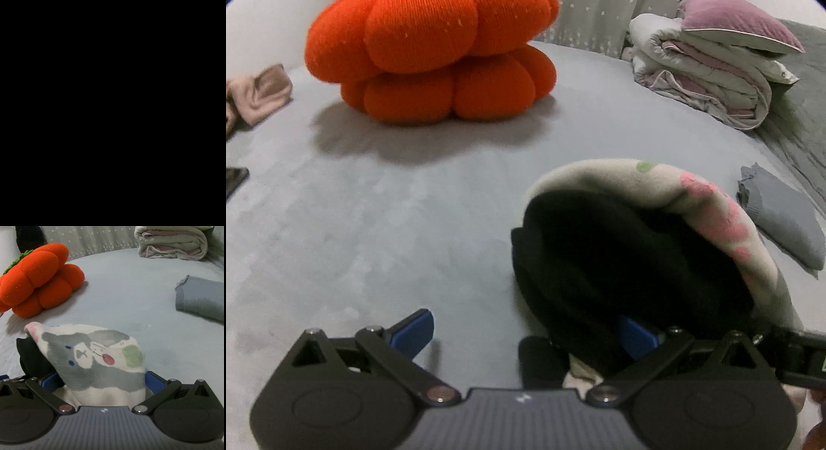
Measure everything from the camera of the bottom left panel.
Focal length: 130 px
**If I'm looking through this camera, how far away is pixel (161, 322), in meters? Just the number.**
0.275

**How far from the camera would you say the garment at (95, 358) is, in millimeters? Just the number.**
120

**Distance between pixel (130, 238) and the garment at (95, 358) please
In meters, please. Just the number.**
2.325

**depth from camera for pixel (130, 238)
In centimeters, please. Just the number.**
167.2

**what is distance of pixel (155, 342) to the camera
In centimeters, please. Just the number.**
24.1

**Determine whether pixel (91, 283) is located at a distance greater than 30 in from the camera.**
nope

